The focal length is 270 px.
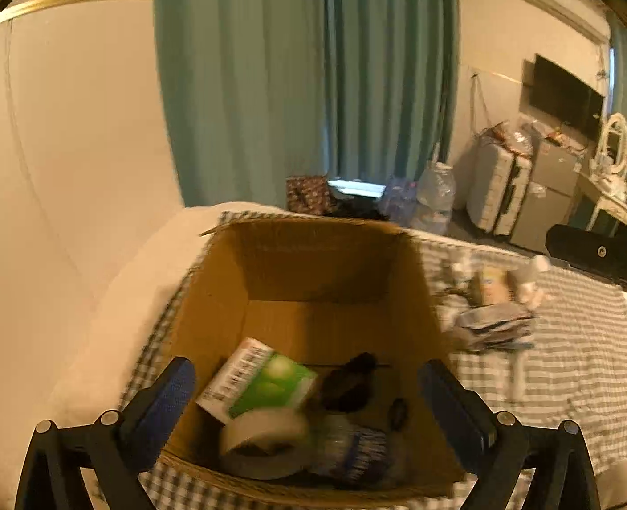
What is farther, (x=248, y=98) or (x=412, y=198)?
(x=412, y=198)

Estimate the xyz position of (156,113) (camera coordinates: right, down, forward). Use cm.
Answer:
(-31.2, -29.6, 43.8)

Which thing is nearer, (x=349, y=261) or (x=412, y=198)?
(x=349, y=261)

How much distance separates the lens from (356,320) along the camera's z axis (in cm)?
37.0

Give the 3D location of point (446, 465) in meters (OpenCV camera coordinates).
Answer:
(0.103, 0.155, 0.143)

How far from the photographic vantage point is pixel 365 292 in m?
0.37

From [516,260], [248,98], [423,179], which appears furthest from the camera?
[423,179]

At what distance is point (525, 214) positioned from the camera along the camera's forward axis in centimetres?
139.8

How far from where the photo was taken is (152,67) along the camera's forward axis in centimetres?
38.2

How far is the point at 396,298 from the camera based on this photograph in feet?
1.08

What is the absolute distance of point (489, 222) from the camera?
5.038 feet

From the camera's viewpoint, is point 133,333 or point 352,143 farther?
point 352,143

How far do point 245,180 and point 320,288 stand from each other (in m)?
0.72

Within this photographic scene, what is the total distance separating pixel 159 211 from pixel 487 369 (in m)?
0.67

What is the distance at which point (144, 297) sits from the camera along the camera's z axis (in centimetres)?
40.2

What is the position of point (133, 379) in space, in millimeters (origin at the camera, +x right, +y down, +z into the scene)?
(-251, 167, 294)

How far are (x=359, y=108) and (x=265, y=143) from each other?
1087 mm

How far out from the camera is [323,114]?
1795 mm

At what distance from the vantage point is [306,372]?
241mm

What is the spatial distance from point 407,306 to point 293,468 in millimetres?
202

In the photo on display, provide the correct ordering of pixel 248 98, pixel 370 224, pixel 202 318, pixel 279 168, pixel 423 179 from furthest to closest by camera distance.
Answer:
pixel 423 179 > pixel 279 168 > pixel 248 98 > pixel 370 224 > pixel 202 318

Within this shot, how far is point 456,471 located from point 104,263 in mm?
561

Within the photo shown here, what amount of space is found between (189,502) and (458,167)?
85.70 inches
